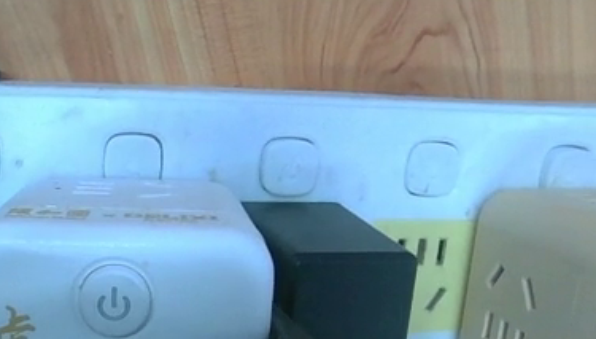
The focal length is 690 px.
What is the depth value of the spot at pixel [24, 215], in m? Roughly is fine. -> 0.12 metres
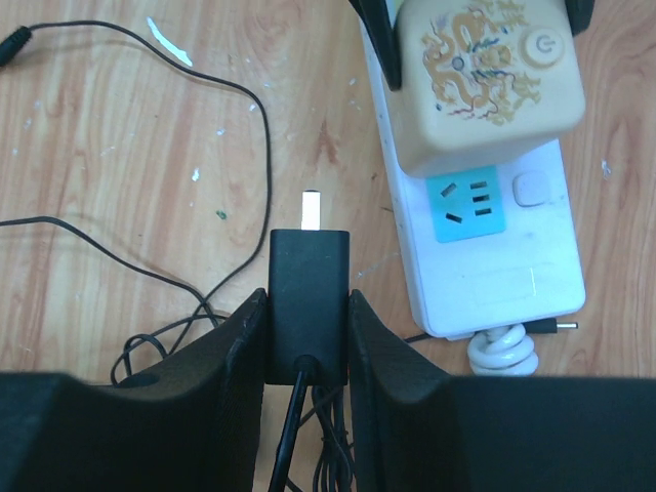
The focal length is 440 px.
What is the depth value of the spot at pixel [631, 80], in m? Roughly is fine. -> 0.23 metres
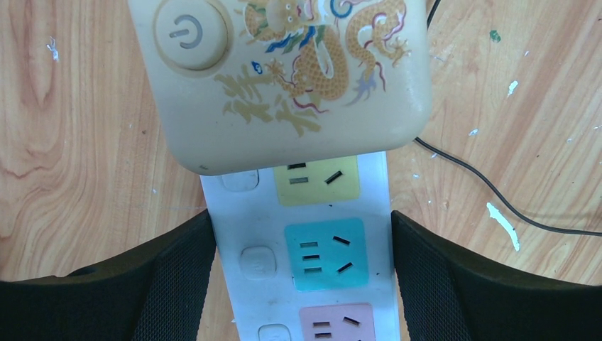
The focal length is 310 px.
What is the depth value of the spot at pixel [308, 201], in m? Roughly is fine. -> 0.11 metres
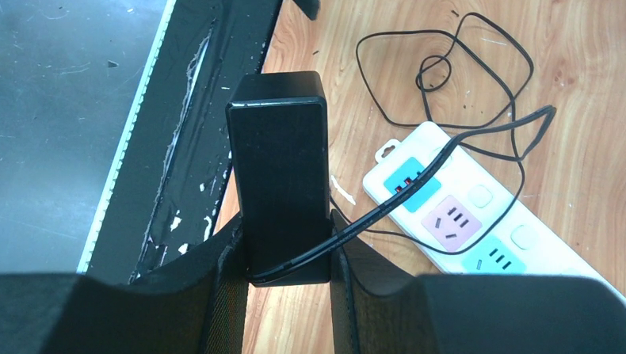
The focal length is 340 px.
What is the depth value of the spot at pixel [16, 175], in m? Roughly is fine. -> 0.37 metres
